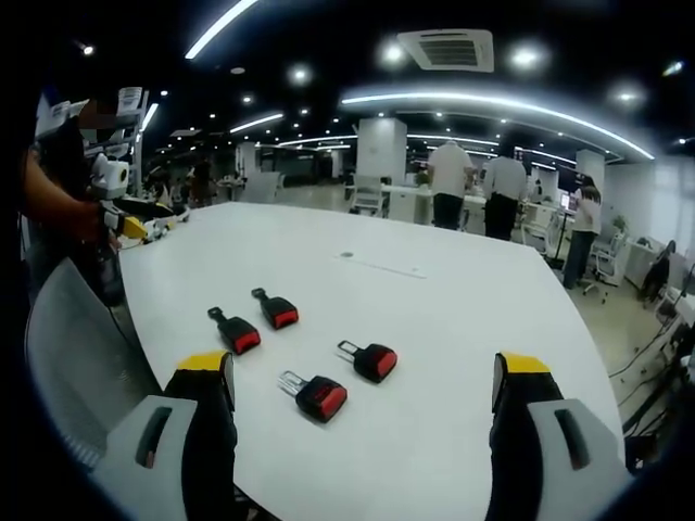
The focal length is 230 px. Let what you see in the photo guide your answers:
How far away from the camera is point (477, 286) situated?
57.2 cm

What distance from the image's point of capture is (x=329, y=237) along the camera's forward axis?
989 millimetres

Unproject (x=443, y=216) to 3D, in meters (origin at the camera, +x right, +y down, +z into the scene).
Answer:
(1.134, -0.537, 2.735)

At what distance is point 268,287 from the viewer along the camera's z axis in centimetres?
53.2

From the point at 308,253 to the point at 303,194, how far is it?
512.3 cm

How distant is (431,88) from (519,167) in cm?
247.1

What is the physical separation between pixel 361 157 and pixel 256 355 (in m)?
6.392

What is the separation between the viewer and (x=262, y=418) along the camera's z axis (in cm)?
21.1

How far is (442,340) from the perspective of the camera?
1.212 ft

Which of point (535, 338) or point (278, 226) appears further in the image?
point (278, 226)

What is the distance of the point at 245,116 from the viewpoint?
17.033 ft

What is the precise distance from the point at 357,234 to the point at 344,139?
6335mm

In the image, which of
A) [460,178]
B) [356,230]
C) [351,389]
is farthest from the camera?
[460,178]

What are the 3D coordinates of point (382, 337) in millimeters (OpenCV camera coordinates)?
(50, 135, 381)

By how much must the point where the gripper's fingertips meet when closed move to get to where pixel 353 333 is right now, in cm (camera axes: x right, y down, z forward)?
(-0.5, 6.9, 26.1)

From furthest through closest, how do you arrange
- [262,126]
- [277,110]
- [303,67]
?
[262,126] → [277,110] → [303,67]

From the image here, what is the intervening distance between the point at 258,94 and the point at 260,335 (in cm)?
594.8

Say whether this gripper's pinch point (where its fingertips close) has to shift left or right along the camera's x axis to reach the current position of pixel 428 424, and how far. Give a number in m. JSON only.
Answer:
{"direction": "right", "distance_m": 0.085}

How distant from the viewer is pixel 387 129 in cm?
550.0

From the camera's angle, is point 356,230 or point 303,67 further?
point 303,67

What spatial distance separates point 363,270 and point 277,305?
0.995 feet

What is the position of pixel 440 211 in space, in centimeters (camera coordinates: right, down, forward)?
(109.5, -60.8, 274.3)

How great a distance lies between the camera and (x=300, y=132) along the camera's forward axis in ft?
21.136

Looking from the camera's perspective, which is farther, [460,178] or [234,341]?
[460,178]

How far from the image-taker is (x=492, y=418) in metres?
0.203

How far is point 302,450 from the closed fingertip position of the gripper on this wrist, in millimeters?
165

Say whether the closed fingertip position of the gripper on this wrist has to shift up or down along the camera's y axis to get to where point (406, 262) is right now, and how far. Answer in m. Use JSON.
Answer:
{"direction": "up", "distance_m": 0.051}
